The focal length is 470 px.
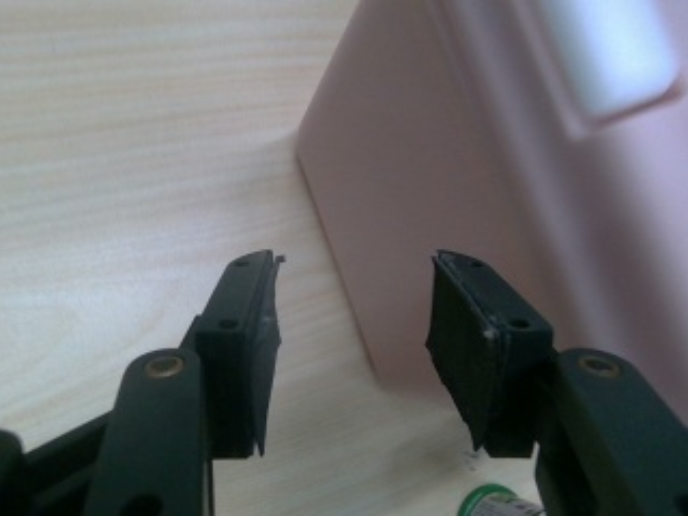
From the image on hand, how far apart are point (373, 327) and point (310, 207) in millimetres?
67

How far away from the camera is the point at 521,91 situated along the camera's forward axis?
0.356 ft

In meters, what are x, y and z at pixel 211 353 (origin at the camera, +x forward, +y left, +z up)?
(0.072, 0.021, -0.015)

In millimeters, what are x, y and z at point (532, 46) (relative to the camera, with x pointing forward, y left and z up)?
(105, -41, 47)

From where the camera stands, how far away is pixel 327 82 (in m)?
0.183

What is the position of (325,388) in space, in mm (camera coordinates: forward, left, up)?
(213, 9, -59)

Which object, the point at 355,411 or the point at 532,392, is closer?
the point at 532,392

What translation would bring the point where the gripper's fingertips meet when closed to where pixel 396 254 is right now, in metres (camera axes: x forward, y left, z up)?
(0.061, -0.018, 0.009)

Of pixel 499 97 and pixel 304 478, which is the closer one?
pixel 499 97

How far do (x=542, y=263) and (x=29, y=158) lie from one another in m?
0.200

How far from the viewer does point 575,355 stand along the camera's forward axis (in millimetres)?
73

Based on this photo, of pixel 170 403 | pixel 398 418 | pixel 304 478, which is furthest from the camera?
pixel 398 418

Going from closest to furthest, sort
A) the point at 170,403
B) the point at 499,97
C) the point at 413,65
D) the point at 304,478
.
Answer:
the point at 170,403, the point at 499,97, the point at 413,65, the point at 304,478

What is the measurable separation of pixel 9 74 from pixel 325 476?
22.4 cm

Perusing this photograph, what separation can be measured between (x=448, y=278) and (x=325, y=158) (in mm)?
120

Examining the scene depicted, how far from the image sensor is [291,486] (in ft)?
0.650

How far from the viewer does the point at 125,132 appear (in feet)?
0.671

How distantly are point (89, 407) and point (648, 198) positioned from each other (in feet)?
0.637

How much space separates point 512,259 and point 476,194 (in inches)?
1.22

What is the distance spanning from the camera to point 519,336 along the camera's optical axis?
74mm

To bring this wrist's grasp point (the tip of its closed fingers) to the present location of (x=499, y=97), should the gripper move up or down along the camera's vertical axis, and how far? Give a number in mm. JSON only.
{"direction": "up", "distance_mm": 45}

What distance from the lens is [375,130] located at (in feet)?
0.535

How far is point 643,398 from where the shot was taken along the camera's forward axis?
0.064 m

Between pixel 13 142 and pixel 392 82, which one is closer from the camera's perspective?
pixel 392 82

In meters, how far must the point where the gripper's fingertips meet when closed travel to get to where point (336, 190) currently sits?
0.092

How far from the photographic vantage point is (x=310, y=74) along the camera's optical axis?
24.7cm

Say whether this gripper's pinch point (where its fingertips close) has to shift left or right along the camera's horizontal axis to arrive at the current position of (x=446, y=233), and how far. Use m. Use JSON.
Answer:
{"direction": "right", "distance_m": 0.029}
